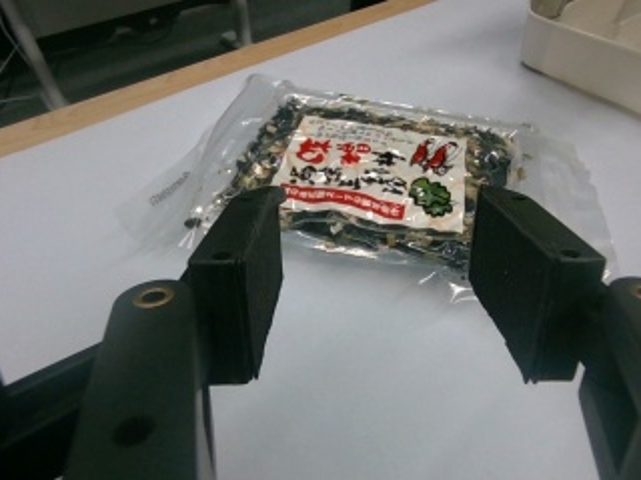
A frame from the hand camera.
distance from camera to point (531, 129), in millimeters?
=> The camera is 316 millimeters from point (531, 129).
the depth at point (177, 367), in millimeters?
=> The depth is 64 millimeters.
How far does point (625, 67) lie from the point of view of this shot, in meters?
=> 0.329 meters from the camera.
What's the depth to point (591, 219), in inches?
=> Somewhere near 9.4 inches.
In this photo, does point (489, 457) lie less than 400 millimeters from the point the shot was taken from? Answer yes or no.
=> yes
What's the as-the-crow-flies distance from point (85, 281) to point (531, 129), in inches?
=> About 12.4 inches.
